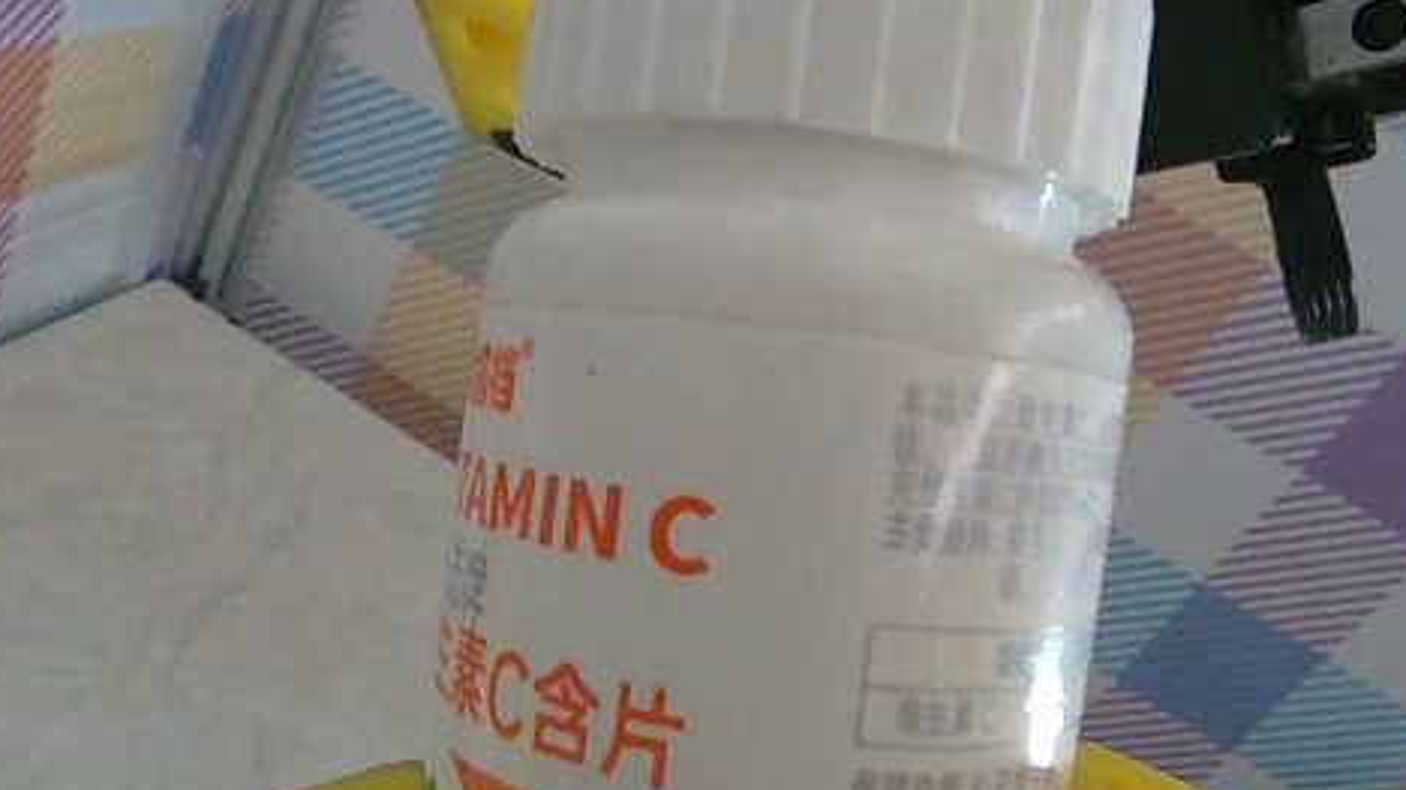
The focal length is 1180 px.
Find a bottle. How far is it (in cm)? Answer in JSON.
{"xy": [788, 560], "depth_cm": 6.7}
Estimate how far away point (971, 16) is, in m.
0.069
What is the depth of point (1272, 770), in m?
0.734
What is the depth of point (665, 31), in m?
0.070
